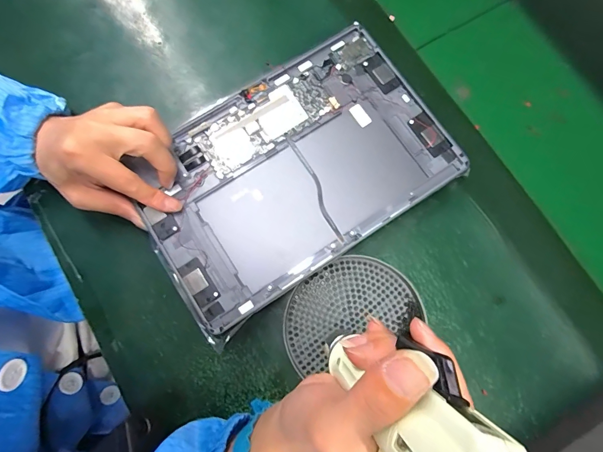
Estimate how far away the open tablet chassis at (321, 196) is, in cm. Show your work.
Edge pixels: (163, 264), (413, 88)
Physical span: about 26.2 cm
Apparent span = sqrt((413 - 163)^2 + (264 - 88)^2) = 306 px
Focal length: about 340 px
Distance = focal length * physical span / apparent span = 340 * 26.2 / 306 = 29.1 cm
